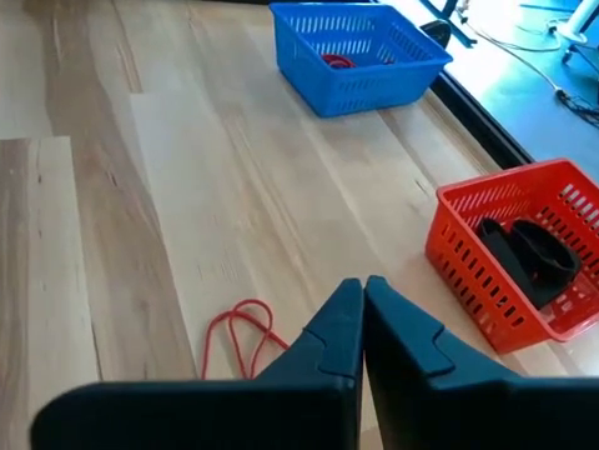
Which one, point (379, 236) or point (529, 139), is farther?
point (529, 139)

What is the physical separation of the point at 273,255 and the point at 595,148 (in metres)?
2.677

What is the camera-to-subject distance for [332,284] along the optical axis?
26.1cm

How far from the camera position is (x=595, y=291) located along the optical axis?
300 millimetres

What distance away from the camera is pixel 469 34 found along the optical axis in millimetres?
2912

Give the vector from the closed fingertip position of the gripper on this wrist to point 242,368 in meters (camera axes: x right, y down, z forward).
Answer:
(-0.048, 0.057, 0.108)

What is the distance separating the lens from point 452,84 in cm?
43.4

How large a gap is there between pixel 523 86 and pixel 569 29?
1.337 meters

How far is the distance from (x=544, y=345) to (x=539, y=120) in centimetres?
249.6

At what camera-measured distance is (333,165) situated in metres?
0.336

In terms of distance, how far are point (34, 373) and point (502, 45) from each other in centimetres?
346.9

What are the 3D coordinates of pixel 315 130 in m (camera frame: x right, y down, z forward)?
(0.015, -0.084, 0.360)

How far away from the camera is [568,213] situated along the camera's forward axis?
0.314m

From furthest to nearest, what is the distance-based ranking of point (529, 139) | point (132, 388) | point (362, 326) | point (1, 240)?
1. point (529, 139)
2. point (1, 240)
3. point (362, 326)
4. point (132, 388)

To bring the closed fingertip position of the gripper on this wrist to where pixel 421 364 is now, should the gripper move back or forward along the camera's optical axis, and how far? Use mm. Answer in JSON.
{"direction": "back", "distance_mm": 48}

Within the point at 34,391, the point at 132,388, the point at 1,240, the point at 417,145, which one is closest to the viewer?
the point at 132,388

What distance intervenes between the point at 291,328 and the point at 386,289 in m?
0.153

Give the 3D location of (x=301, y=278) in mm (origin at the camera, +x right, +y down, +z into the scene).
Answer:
(2, 34, 260)

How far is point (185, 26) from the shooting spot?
42.6 centimetres

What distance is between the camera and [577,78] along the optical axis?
280.8 centimetres

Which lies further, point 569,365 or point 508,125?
point 508,125

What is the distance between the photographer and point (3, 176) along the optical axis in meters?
0.263

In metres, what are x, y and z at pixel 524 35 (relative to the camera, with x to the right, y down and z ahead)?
(1.831, -1.539, 3.146)

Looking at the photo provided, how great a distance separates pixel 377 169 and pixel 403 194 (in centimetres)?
3.2

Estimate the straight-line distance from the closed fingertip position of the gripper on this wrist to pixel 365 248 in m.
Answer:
0.181

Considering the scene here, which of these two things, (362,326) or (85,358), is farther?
(85,358)

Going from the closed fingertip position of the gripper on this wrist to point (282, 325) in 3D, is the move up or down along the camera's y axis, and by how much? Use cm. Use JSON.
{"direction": "down", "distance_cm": 4.0}
